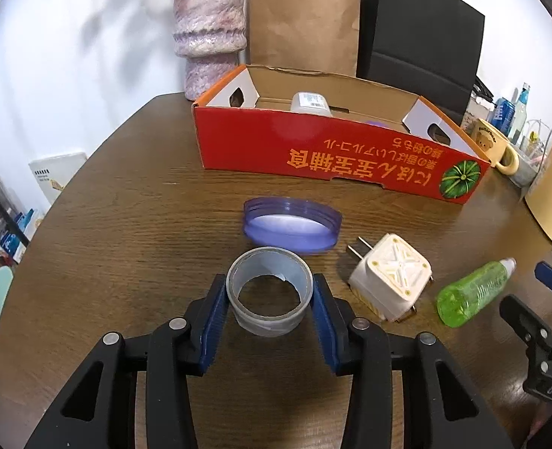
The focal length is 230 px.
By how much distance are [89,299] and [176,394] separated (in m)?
0.138

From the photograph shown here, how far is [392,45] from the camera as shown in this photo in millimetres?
268

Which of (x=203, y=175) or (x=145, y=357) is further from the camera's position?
(x=203, y=175)

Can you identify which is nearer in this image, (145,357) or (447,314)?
(145,357)

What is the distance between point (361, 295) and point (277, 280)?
0.057 metres

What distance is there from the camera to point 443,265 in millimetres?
165

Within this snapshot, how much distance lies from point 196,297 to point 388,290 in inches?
4.62

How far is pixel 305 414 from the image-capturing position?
3.73 inches

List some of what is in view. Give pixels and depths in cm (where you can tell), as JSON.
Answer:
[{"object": "white plug adapter", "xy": [391, 278], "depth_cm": 12.0}, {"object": "purple lid", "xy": [293, 225], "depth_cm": 12.7}, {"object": "green spray bottle", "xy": [474, 293]}, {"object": "grey tape roll", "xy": [266, 322], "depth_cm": 10.3}, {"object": "brown table", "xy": [120, 214], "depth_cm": 17.9}]

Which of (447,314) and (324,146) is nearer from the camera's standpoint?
(447,314)

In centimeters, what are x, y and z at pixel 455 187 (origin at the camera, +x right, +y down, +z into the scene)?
(20.7, -4.0, 20.6)

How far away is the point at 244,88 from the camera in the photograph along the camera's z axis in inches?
11.76

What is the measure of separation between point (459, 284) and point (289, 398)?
13.3 cm

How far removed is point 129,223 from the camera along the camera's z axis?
0.173 m

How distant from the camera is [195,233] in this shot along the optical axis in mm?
173

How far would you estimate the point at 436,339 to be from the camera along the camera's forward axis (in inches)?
2.38

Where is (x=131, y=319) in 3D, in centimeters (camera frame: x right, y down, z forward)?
(-9.4, 6.3, 12.1)

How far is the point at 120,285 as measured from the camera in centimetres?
13.6
